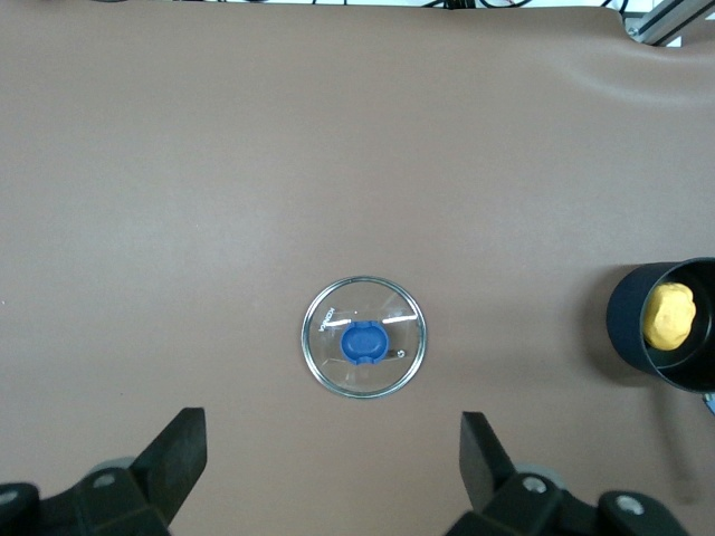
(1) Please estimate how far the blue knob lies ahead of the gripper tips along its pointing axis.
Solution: About 0.385 m, forward only.
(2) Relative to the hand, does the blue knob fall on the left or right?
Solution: Pretty sure it's right.
